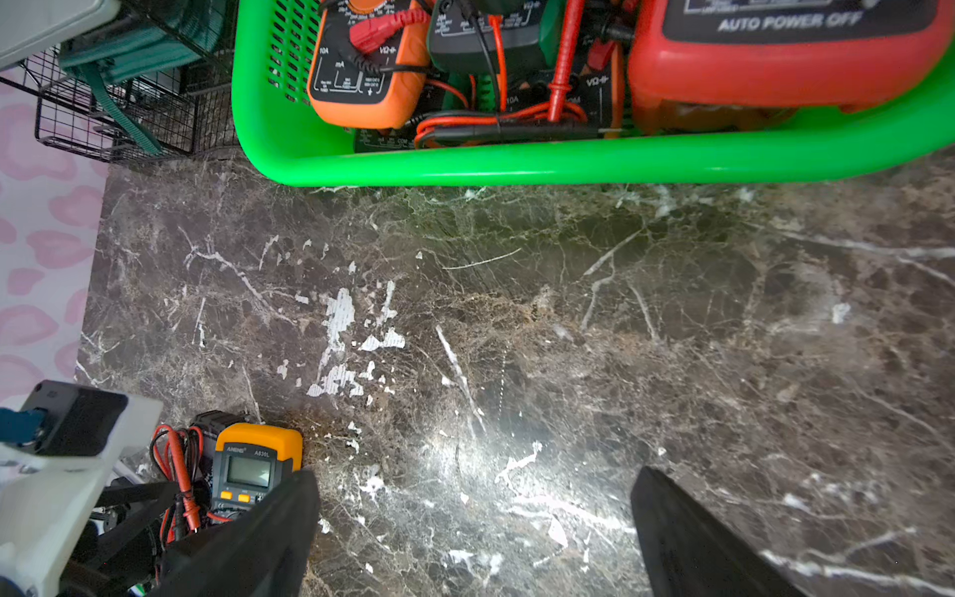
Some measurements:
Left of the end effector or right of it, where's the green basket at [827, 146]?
Right
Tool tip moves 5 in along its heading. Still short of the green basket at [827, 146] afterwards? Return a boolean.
False
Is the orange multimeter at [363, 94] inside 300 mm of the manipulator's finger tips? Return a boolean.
True
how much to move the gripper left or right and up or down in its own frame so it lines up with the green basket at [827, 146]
4.6 in right / 3.2 in up
